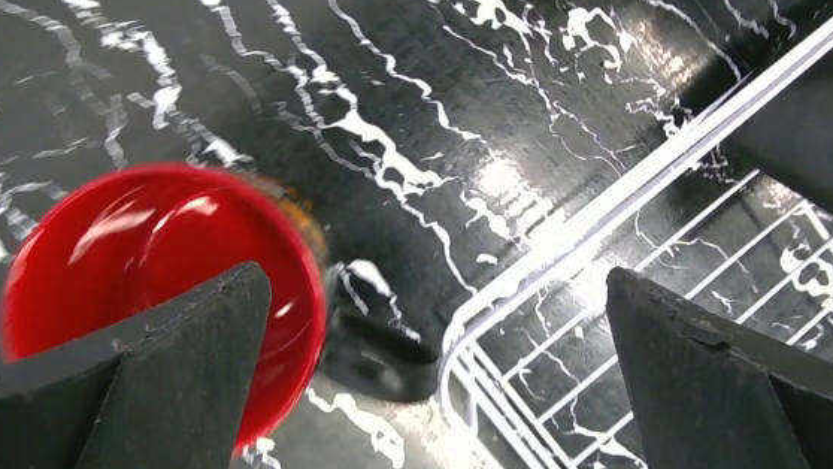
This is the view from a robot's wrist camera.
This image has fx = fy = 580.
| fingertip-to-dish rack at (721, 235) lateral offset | right 16.3cm |
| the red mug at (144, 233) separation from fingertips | 19.2cm |
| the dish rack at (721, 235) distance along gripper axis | 12.6cm |
